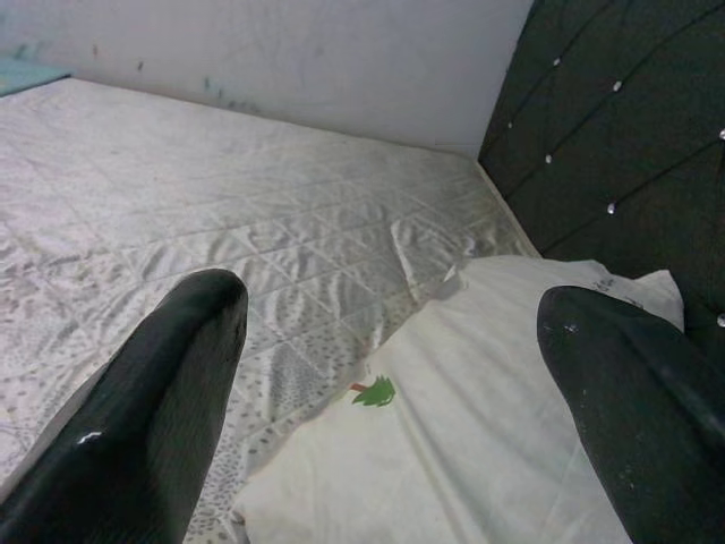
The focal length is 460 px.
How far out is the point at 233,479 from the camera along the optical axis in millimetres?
443

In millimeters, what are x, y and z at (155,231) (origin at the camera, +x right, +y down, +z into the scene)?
(-347, -63, 750)

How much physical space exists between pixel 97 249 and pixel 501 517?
2.127 feet

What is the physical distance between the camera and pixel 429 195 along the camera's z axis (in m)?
1.119

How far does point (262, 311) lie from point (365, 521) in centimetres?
37.7

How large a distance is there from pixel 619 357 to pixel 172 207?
33.47 inches

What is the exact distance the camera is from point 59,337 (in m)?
0.536

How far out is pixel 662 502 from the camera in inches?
2.58

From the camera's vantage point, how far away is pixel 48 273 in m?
0.619

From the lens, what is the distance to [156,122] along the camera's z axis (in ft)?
3.705

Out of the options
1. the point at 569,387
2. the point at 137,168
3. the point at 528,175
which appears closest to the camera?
the point at 569,387

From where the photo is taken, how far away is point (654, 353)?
6.9cm

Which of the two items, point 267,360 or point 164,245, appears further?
point 164,245

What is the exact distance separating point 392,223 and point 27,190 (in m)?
0.652

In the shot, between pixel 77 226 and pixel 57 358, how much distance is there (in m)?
0.288

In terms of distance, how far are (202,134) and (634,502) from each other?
120.9 centimetres

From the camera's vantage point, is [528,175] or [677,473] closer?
[677,473]

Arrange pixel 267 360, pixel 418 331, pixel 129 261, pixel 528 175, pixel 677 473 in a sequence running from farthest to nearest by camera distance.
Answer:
pixel 528 175
pixel 129 261
pixel 267 360
pixel 418 331
pixel 677 473

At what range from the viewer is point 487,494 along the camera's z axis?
1.039 ft

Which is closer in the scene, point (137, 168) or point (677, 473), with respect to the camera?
point (677, 473)

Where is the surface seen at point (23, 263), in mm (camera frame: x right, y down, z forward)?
(-472, -9, 626)

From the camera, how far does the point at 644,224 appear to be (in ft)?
2.285

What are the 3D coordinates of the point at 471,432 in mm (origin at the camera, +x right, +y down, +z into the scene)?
(81, 125, 354)
